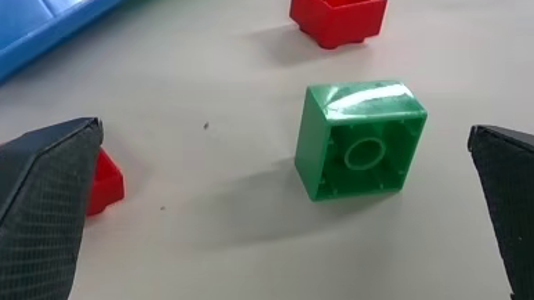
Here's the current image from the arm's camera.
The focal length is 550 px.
Q: Tell me the width of the green block seen at x=361, y=127 in the real world. Use mm. A rough figure will do. Leave out the unit.
A: 37
Q: Say which is more distant from the camera: the green block seen at x=361, y=127 or the red block seen at x=334, y=7.
A: red block
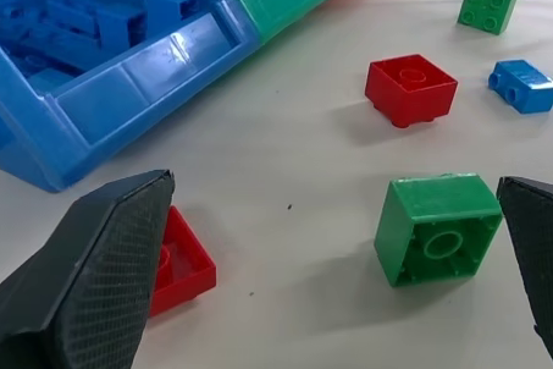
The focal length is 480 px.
Q: Tell me the width of the red block seen at x=408, y=89 in the real world. Use mm. A rough figure will do. Leave out the unit.
A: 44
Q: Say which is more distant from the camera: the green block seen at x=441, y=221 or the red block seen at x=408, y=89.
A: red block
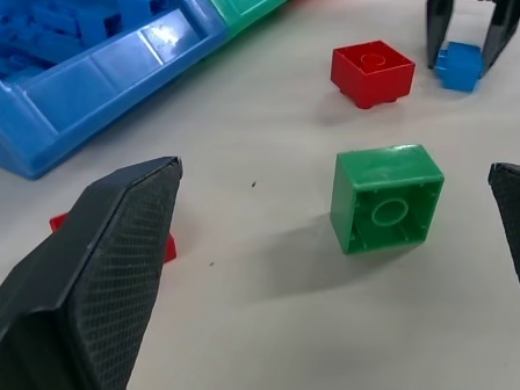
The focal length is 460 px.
Q: Say which is more distant from the camera: the blue block seen at x=459, y=69 or the green block seen at x=387, y=188.
A: blue block
